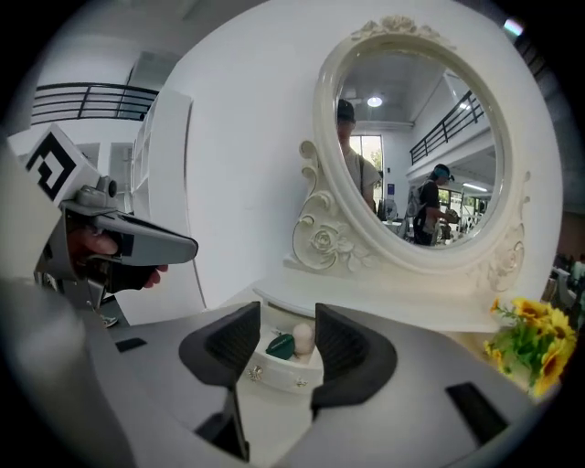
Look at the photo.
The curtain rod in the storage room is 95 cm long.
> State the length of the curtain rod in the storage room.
The curtain rod is 95 cm long.
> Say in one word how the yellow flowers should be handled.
Gently
> the depth at the spot at pixel [345, 247] (meters)?
It's 0.296 m away.
> Please give distance of the pale egg-shaped sponge seen at [303, 338] from the spot at pixel [345, 247]. In meters, please.
Around 0.205 m, point to point.
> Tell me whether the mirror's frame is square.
No, it's oval.
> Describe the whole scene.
A gripper's dark jaws reach toward a small open drawer in a white vanity, with a dark green item and a pale rounded one inside. Above it is an ornate oval mirror reflecting people in a bright room, and yellow flowers stand on the right. Another gripper device, held by a hand, is visible on the left.
> depth of the pale egg-shaped sponge seen at [303, 338]
In meters, please.
Approximately 0.207 m.
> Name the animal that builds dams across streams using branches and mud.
The beaver builds dams from branches and mud.
